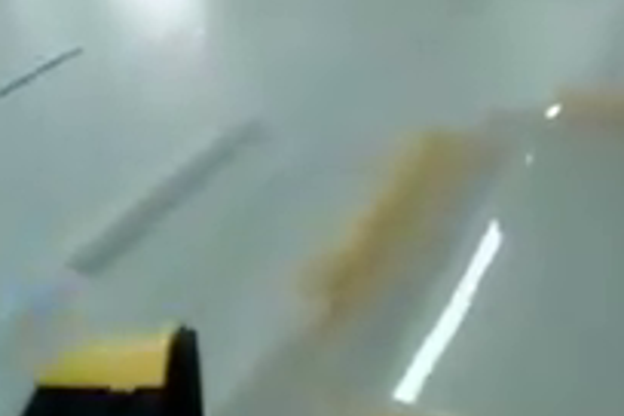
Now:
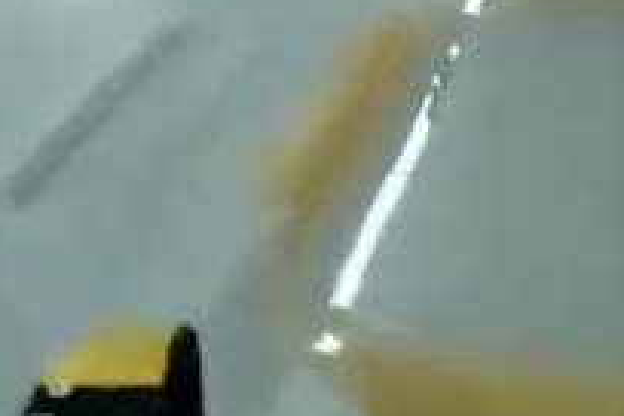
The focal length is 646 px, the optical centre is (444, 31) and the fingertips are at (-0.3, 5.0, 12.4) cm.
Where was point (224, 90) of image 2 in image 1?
[287, 189]
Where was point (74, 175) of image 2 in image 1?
[142, 254]
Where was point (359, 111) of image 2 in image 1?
[404, 216]
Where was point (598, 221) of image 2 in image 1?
[615, 326]
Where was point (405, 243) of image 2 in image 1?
[435, 338]
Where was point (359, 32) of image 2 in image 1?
[410, 142]
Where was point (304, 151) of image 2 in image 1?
[348, 249]
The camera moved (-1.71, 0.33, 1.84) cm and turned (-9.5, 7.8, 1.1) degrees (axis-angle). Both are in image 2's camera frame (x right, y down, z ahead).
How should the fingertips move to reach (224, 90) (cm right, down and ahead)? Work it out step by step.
Match in image 1: (287, 189)
Lens distortion: too large to triangulate
Estimated depth ~ 27.3 cm
Right of the camera ~ -9.7 cm
Down from the camera ~ 2.6 cm
Offset = (right, down, depth) - fingertips = (-9.7, 2.6, 27.3) - (-0.3, 5.0, 12.4) = (-9.4, -2.4, 14.9) cm
Is that point where the fingertips would close? no
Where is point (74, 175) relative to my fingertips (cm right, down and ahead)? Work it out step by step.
Match in image 1: (142, 254)
Lens distortion: too large to triangulate
Estimated depth ~ 22.8 cm
Right of the camera ~ -15.1 cm
Down from the camera ~ 5.9 cm
Offset = (right, down, depth) - fingertips = (-15.1, 5.9, 22.8) - (-0.3, 5.0, 12.4) = (-14.8, 0.9, 10.4) cm
Is that point where the fingertips would close? no
